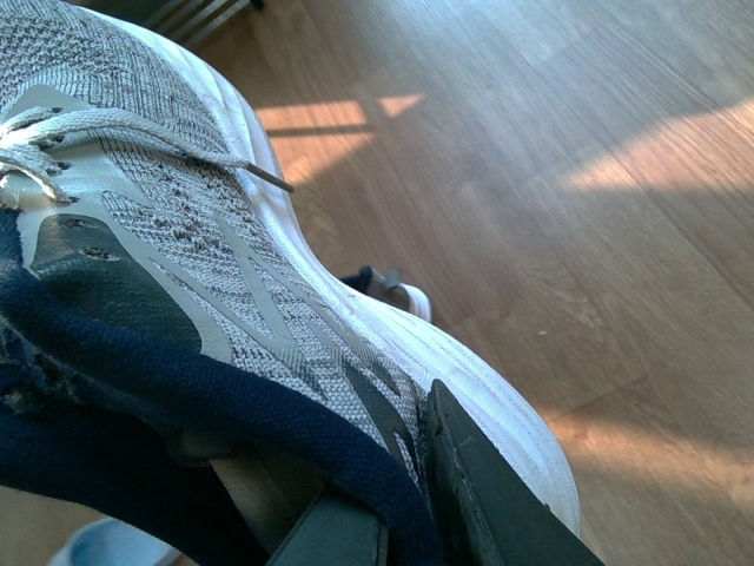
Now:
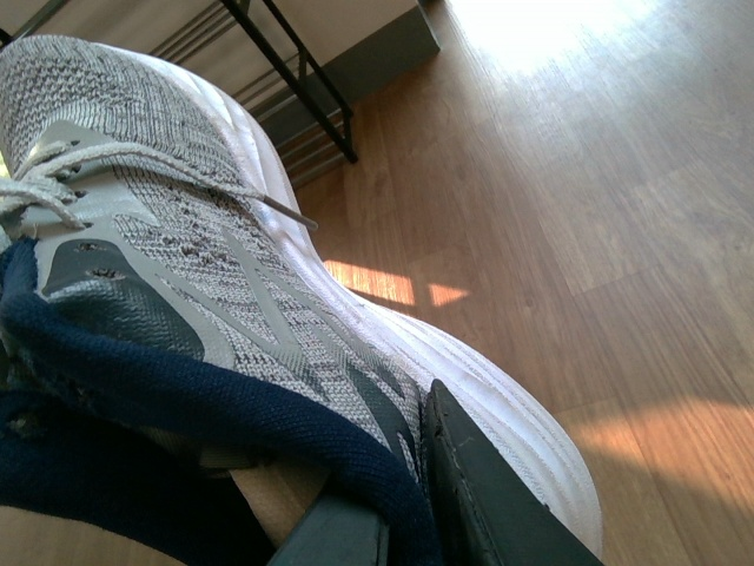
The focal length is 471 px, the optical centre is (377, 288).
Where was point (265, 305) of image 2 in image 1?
moved
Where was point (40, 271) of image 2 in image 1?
moved
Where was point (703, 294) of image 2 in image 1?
[582, 225]
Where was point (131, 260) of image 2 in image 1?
moved
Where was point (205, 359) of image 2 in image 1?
on the gripper
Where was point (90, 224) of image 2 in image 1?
moved
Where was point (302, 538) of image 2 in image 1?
on the gripper
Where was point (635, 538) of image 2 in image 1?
hidden
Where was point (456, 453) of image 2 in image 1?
on the gripper
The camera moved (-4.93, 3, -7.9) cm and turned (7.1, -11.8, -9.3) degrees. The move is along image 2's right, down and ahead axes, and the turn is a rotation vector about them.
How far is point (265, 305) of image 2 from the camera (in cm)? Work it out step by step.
Match in image 1: it moved, so can't triangulate
Depth by eye ~ 9.0 cm
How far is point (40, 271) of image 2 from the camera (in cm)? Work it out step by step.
Match in image 1: it moved, so can't triangulate
Depth by eye ~ 7.9 cm
